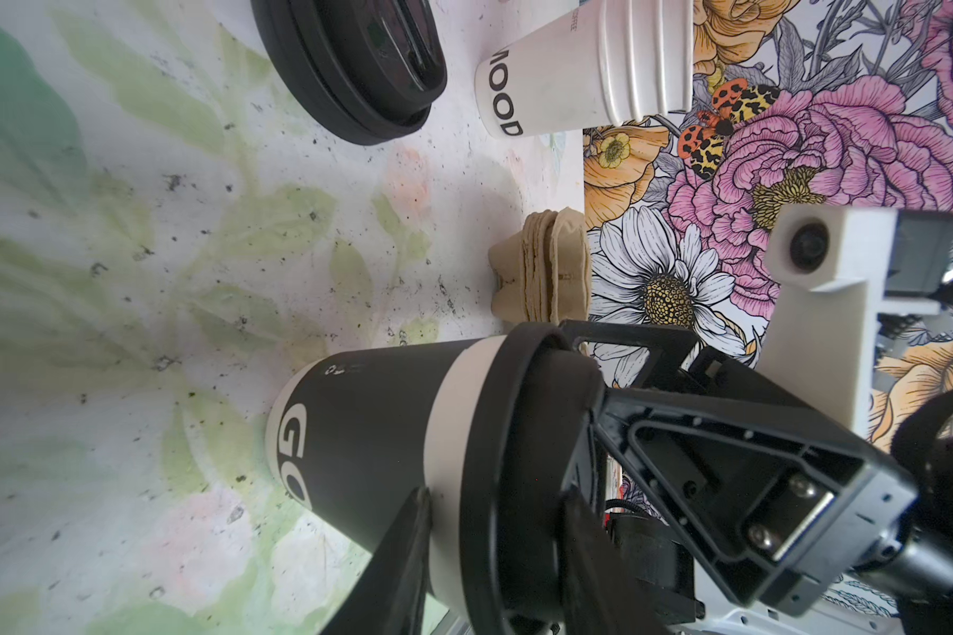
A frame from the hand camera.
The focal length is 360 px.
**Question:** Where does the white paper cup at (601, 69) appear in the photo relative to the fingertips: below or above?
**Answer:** Above.

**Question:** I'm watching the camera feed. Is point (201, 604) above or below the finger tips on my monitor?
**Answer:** Below.

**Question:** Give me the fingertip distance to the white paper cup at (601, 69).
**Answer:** Approximately 265 mm.

